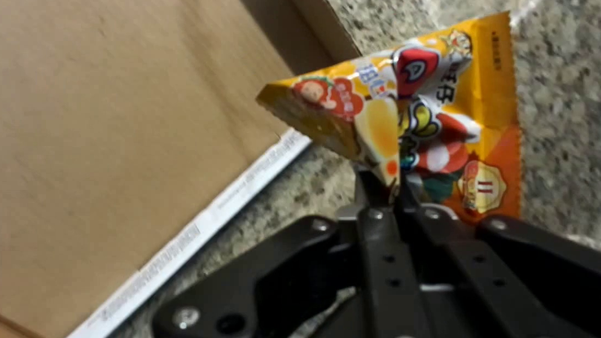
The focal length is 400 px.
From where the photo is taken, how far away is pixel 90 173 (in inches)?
11.18

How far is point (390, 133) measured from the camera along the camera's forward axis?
141 millimetres

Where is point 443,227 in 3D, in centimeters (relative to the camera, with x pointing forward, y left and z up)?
(12.1, -4.3, -1.8)

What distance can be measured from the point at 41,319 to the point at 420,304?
30.3 centimetres

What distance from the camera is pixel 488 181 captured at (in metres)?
0.15

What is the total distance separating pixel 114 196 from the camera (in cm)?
29.3

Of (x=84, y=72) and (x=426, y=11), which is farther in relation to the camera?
(x=426, y=11)

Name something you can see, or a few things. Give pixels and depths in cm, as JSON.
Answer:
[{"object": "box", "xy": [100, 127], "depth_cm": 28.1}]

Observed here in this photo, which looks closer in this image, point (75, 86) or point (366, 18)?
point (75, 86)

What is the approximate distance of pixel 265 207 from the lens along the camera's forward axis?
1.059ft

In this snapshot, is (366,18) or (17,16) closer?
(17,16)

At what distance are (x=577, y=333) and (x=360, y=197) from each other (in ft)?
0.28

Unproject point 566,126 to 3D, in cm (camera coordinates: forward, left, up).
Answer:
(31.5, -21.2, 3.4)

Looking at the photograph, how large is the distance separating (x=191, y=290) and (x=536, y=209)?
1.038 feet

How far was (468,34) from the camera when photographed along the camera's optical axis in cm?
14.5

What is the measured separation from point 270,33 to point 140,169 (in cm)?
14.3

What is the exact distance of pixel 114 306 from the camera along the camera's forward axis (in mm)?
304

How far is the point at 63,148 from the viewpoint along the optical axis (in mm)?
275
